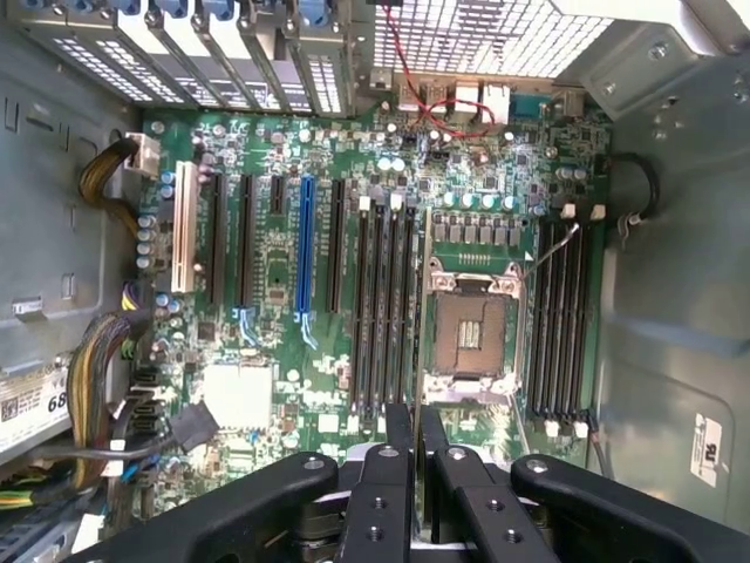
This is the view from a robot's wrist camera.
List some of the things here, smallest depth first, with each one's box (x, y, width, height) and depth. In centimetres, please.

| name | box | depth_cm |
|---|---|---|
| black yellow cable bundle | [0, 310, 150, 200] | 23.8 |
| black yellow cable bundle | [79, 138, 59, 99] | 24.4 |
| black cable connector | [168, 401, 51, 52] | 26.0 |
| green motherboard | [138, 95, 473, 418] | 30.6 |

